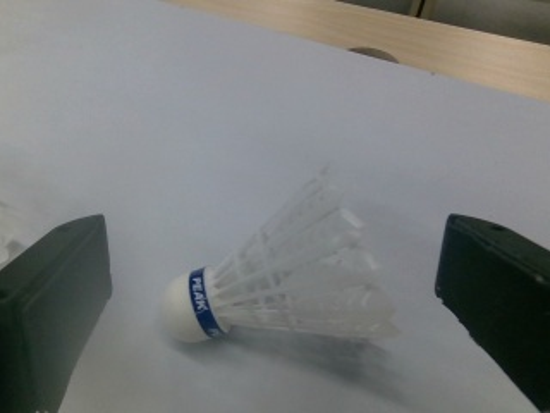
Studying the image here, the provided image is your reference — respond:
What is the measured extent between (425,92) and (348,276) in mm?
172

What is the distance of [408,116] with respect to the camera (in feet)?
0.739

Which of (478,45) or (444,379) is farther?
(478,45)

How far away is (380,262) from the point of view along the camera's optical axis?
16.9 centimetres

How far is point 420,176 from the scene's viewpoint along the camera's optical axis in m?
0.198

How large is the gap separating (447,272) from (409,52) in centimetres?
25.1

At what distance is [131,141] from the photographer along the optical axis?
21.0cm

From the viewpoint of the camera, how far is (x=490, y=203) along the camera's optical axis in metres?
0.188

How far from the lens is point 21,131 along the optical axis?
0.215m

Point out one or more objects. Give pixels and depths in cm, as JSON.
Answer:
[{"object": "shuttlecock", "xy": [281, 279], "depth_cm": 12.2}]

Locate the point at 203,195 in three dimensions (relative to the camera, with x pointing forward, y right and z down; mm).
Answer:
(188, -37, -6)

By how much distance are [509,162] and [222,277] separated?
0.164 metres

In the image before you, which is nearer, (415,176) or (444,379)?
(444,379)

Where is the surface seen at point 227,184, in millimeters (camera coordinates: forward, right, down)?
(193, -25, -11)

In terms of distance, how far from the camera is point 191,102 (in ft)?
0.757

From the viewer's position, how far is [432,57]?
11.59 inches

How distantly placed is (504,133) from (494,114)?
1.6cm

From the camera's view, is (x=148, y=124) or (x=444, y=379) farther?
(x=148, y=124)
